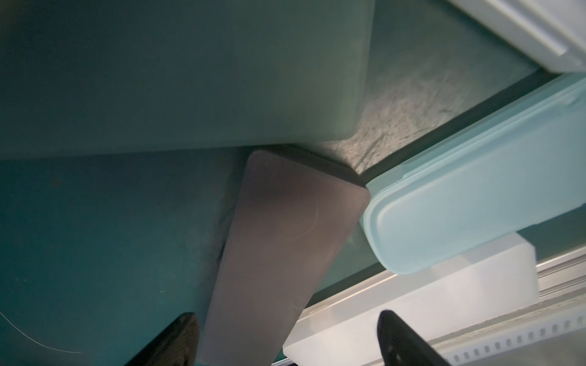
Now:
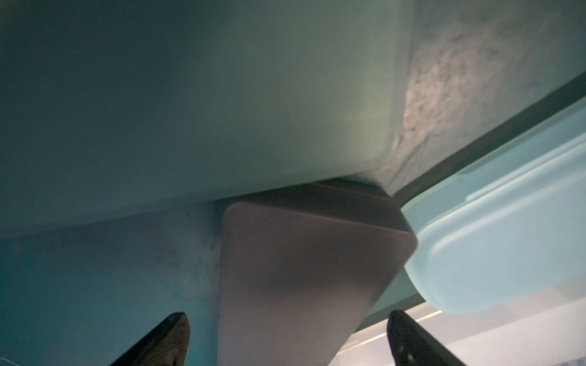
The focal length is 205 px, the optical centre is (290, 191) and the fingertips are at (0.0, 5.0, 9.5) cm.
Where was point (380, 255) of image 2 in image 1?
[344, 203]
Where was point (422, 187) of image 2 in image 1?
[379, 171]
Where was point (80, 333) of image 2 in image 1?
[79, 279]
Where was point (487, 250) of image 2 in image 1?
[417, 215]
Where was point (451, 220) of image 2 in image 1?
[395, 193]
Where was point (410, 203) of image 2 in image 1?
[370, 182]
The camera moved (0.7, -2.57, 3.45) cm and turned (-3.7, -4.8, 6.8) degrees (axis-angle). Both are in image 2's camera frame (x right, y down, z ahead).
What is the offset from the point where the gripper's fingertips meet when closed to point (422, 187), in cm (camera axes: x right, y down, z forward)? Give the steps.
In image 1: (379, 171)
Lens distortion: small
Without the rotation = (379, 171) rotated by (3.7, 4.8, -6.8) degrees = (397, 144)
Parallax in y = 144 − 187 = -43 px
Pixels from centre = 144 − 191 = -47 px
Depth = (focal length × move down − pixels from centre × move ahead) / parallax = (205 × (-2.57) − (-47) × 3.45) / (-43) = (-526.85 − (-162.15)) / (-43) = -364.7 / (-43) = 8.5 cm
Right of the camera = (x − centre x) × depth / focal length = (422 − 290) × 8.5 / 205 = 5.5 cm
Down from the camera = (y − centre y) × depth / focal length = (187 − 191) × 8.5 / 205 = -0.2 cm
Offset = (right, down, depth) − fingertips = (5.5, -0.2, 8.5) − (0.0, 5.0, 9.5) = (5.5, -5.2, -1.0) cm
Would closing now pinch that exact spot? no
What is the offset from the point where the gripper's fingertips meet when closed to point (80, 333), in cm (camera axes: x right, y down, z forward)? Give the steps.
In image 1: (79, 279)
Lens distortion: small
Without the rotation = (79, 279) rotated by (3.7, 4.8, -6.8) degrees = (126, 279)
Parallax in y = 279 − 333 = -54 px
Pixels from centre = 279 − 191 = 88 px
Depth = (focal length × move down − pixels from centre × move ahead) / parallax = (205 × (-2.57) − 88 × 3.45) / (-54) = (-526.85 − 303.6) / (-54) = -830.45 / (-54) = 15.4 cm
Right of the camera ≈ -15.9 cm
Down from the camera ≈ 10.0 cm
Offset = (right, down, depth) − fingertips = (-15.9, 10.0, 15.4) − (0.0, 5.0, 9.5) = (-15.9, 5.0, 5.9) cm
Would closing now pinch that exact spot? no
